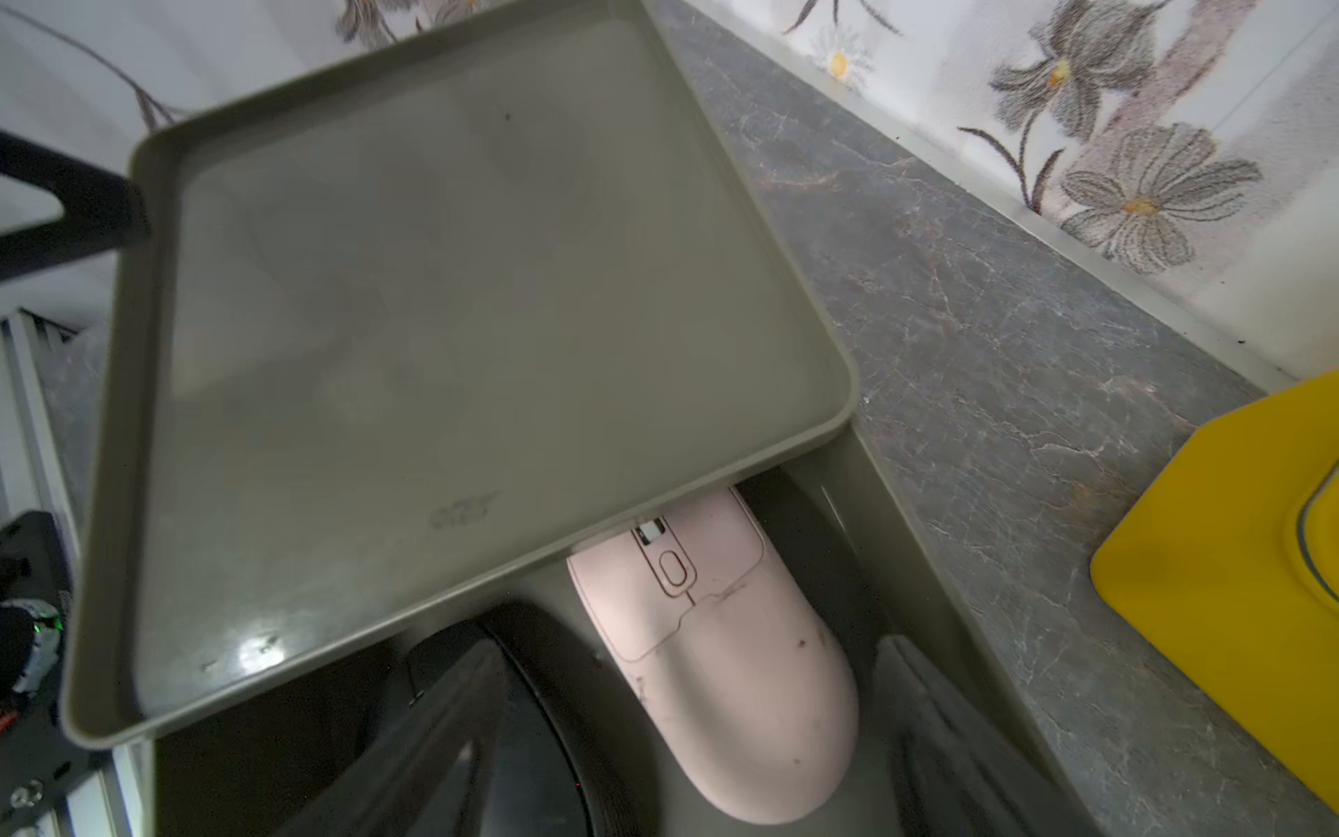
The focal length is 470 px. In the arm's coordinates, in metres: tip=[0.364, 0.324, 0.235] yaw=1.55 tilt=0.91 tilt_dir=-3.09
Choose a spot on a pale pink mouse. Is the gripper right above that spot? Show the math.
Pale pink mouse: pixel (724, 651)
Going straight down, the gripper lands at: (693, 667)
Offset right in the picture ≈ 0.009 m
Offset up in the picture ≈ 0.004 m
Picture right, in the arm's axes = (cos(yaw), sin(yaw)) = (cos(1.55), sin(1.55)) = (0.021, 1.000)
Picture up, in the arm's axes = (-sin(yaw), cos(yaw)) = (-1.000, 0.021)
Move = offset right × picture right + offset up × picture up = 0.009 × (0.021, 1.000) + 0.004 × (-1.000, 0.021) = (-0.004, 0.009) m
Target = tip + move = (0.364, 0.324) + (-0.004, 0.009) = (0.360, 0.333) m
Length of the move = √((-0.004)² + 0.009²) = 0.010 m
Lined up (within 0.02 m)? 0.010 < 0.02, so yes
